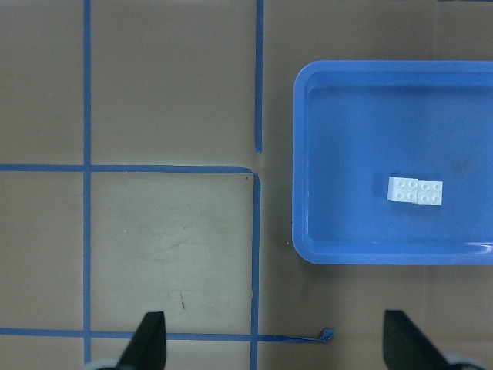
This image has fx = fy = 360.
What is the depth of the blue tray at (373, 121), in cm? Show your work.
True size ≈ 26.5 cm
Opposite edges: (392, 61), (392, 264)
Size in the image = 264 − 61 = 203 px
Depth = focal length × true size ÷ size in the image = 360 × 26.5 ÷ 203 = 47.0 cm
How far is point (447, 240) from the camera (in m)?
0.501
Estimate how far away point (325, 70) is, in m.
0.465
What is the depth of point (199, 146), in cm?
50.7
